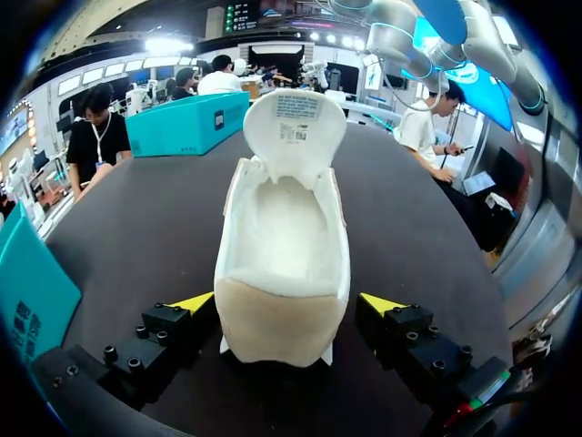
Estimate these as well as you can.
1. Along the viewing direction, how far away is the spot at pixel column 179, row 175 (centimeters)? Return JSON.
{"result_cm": 35.6}
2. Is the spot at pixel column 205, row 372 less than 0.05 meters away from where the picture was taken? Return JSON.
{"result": false}
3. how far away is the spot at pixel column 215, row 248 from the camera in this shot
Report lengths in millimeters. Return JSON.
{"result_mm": 221}
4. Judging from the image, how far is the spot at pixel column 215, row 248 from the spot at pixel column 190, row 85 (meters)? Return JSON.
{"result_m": 2.251}
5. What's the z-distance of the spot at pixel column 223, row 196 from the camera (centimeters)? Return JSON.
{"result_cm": 30.2}
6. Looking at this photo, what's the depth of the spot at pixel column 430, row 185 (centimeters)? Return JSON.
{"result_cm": 40.9}
